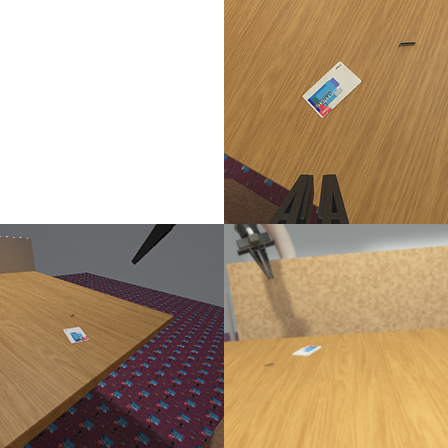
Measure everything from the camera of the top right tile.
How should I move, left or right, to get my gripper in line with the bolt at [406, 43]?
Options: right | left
right

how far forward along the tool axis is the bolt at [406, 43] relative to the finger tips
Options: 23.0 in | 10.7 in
10.7 in

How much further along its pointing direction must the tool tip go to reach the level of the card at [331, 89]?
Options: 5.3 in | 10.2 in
10.2 in

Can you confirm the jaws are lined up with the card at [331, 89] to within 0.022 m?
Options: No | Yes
Yes

